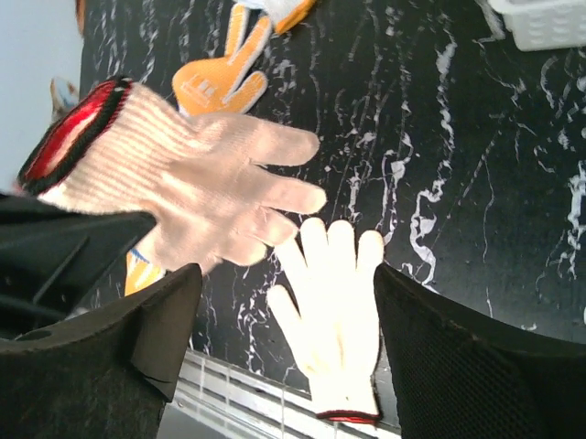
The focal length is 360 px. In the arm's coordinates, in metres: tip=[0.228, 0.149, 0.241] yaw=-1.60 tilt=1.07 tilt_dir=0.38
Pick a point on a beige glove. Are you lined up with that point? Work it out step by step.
Beige glove: at (123, 153)
Spot straight below the gripper: (434, 258)
Gap right in the image ~ -0.076 m
Gap up in the image ~ 0.055 m
Image right, in the arm's axes = (cos(yaw), sin(yaw)) = (cos(-1.60), sin(-1.60)) = (-0.029, -1.000)
Image up, in the arm's axes = (-sin(yaw), cos(yaw)) = (1.000, -0.029)
Move = gap right * image right + gap up * image up = -0.076 * (-0.029, -1.000) + 0.055 * (1.000, -0.029) = (0.057, 0.074) m
Goal = tip + move = (0.228, 0.149) + (0.057, 0.074) = (0.285, 0.223) m
Distance to move = sqrt(0.057**2 + 0.074**2) = 0.093 m
Lined up (within 0.02 m)? 0.093 >= 0.02, so no
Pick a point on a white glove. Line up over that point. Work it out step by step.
White glove: at (332, 333)
Spot straight below the gripper: (434, 258)
Gap right in the image ~ -0.106 m
Gap up in the image ~ -0.082 m
Image right, in the arm's axes = (cos(yaw), sin(yaw)) = (cos(-1.60), sin(-1.60)) = (-0.029, -1.000)
Image up, in the arm's axes = (-sin(yaw), cos(yaw)) = (1.000, -0.029)
Move = gap right * image right + gap up * image up = -0.106 * (-0.029, -1.000) + (-0.082) * (1.000, -0.029) = (-0.079, 0.108) m
Goal = tip + move = (0.228, 0.149) + (-0.079, 0.108) = (0.149, 0.257) m
Distance to move = sqrt((-0.079)**2 + 0.108**2) = 0.134 m
Lined up before moving (within 0.02 m)? 0.134 >= 0.02, so no
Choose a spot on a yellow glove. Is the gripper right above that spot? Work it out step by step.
Yellow glove: at (206, 84)
Spot straight below the gripper: (434, 258)
Gap right in the image ~ -0.282 m
Gap up in the image ~ 0.230 m
Image right, in the arm's axes = (cos(yaw), sin(yaw)) = (cos(-1.60), sin(-1.60)) = (-0.029, -1.000)
Image up, in the arm's axes = (-sin(yaw), cos(yaw)) = (1.000, -0.029)
Move = gap right * image right + gap up * image up = -0.282 * (-0.029, -1.000) + 0.230 * (1.000, -0.029) = (0.238, 0.275) m
Goal = tip + move = (0.228, 0.149) + (0.238, 0.275) = (0.466, 0.424) m
Distance to move = sqrt(0.238**2 + 0.275**2) = 0.364 m
Lined up (within 0.02 m)? 0.364 >= 0.02, so no
